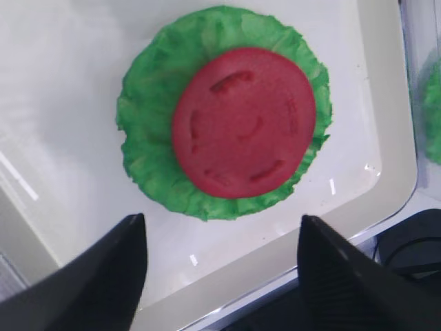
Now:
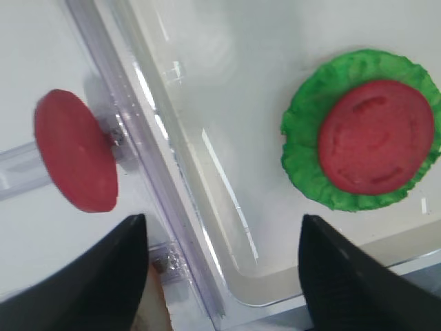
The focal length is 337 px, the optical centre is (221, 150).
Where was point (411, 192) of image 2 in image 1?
[297, 186]
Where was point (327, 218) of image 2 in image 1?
[207, 228]
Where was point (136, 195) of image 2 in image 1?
out of view
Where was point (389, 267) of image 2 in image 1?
[282, 277]
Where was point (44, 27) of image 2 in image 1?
out of view
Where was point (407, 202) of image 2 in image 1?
[297, 195]
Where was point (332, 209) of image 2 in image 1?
[205, 220]
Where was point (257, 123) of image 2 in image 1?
[90, 116]
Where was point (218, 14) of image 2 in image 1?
out of view
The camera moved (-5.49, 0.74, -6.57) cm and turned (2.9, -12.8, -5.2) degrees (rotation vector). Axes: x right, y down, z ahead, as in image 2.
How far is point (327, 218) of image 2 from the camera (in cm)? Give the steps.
Match in image 1: (207, 228)
Lens distortion: small
Corrected for the turn = (207, 228) rotated by (-2.9, 12.8, 5.2) degrees = (275, 249)
Disparity in x = 275 − 327 = -52 px
Pixels from centre = 275 − 221 = 54 px
Depth = (focal length × move right − pixels from centre × move ahead) / disparity = (337 × (-5.49) − 54 × (-6.57)) / (-52) = (-1850.13 − (-354.78)) / (-52) = -1495.35 / (-52) = 28.8 cm
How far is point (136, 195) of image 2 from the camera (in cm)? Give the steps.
Match in image 1: out of view, so can't triangulate
Depth by eye ≈ 27.5 cm
